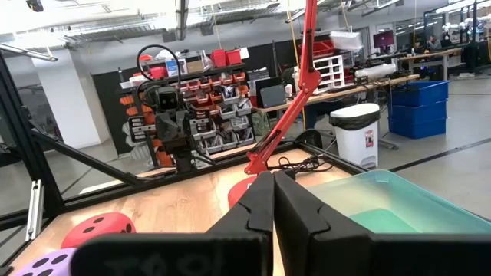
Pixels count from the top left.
Should the robot move its gripper left or right to line up with the translucent teal tray at pixel <394, 208>? Right.
right or left: where does the purple die at pixel <51, 264> have to go to get to the translucent teal tray at pixel <394, 208>? Right.
If the robot picked up the translucent teal tray at pixel <394, 208>, which way would it have to carry it in the image to reach the purple die at pixel <51, 264>, down or up? Down.
Tell me if the fingertips are on the left or right side of the red die at pixel <110, 222> as seen in the image. Right.
In this photo, would you say the purple die at pixel <51, 264> is down or up from the red die at pixel <110, 222>? Down.
